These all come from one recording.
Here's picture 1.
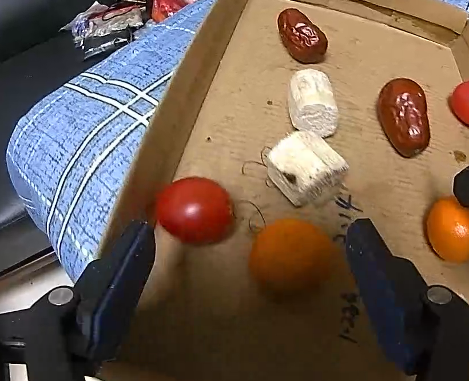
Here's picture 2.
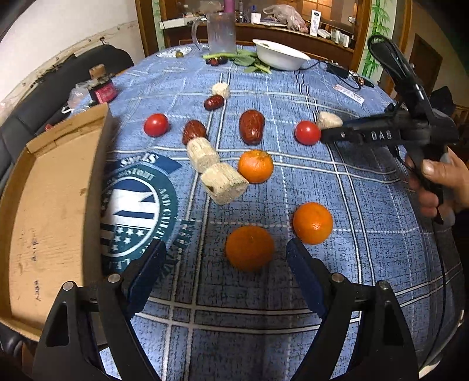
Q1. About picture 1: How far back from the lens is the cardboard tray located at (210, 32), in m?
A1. 0.197

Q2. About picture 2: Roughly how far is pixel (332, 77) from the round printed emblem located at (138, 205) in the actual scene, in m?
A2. 0.566

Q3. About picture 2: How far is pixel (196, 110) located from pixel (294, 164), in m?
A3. 0.159

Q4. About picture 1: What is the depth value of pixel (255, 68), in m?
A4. 0.220

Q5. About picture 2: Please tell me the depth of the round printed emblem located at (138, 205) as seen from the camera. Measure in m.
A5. 0.156

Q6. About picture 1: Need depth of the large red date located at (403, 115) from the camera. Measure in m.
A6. 0.177

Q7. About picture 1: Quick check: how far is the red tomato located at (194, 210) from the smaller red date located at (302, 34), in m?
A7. 0.138

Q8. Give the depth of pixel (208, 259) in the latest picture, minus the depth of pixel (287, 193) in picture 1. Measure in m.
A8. -0.030

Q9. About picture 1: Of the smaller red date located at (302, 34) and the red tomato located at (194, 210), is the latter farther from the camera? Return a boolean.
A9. false

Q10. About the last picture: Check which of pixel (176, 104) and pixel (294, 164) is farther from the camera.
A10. pixel (176, 104)

